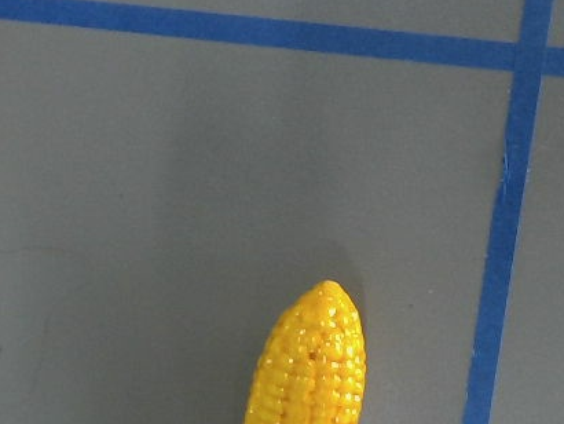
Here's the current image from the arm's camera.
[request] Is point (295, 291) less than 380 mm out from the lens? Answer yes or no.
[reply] yes
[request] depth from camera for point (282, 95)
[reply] 234 mm
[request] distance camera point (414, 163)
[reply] 231 mm
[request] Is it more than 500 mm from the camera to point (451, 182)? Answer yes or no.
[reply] no
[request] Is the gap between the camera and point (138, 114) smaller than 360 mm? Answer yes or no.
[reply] yes
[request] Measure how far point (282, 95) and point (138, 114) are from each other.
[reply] 54 mm
